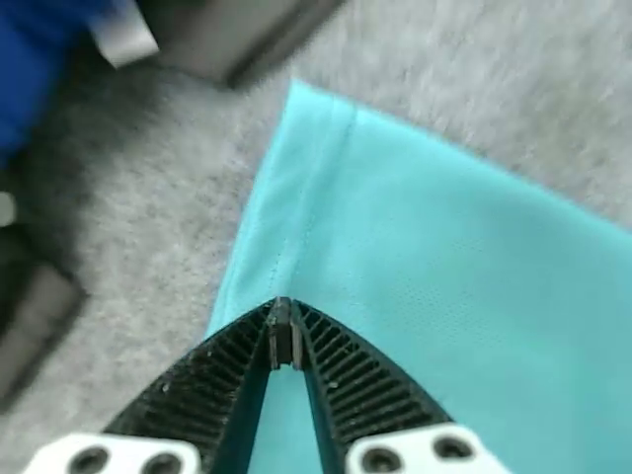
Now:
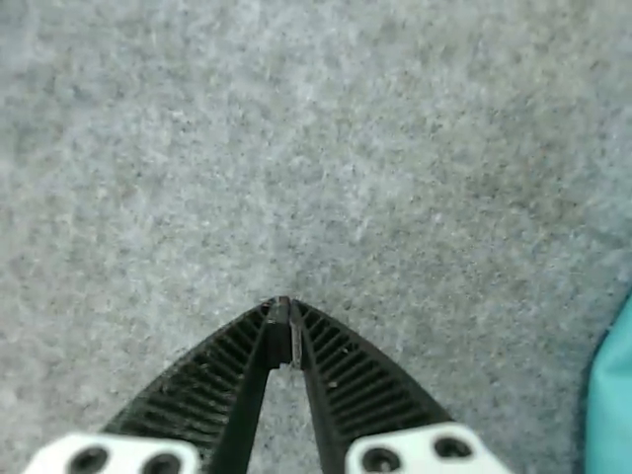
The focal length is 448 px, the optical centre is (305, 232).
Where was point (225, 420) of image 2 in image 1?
on the gripper
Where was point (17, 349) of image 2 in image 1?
hidden
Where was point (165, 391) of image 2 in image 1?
on the gripper
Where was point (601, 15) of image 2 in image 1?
out of view
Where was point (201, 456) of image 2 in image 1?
on the gripper
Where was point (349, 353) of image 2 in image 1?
on the gripper
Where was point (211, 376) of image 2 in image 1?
on the gripper
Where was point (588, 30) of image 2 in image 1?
out of view
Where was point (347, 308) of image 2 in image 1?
hidden
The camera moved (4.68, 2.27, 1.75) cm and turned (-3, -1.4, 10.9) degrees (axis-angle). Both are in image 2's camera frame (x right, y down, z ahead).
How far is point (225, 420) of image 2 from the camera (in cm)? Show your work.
In image 1: it moves with the camera, so can't triangulate
Estimated depth ≈ 8.3 cm
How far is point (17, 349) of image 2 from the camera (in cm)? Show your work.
In image 1: hidden, so can't triangulate
Estimated depth ≈ 12.5 cm
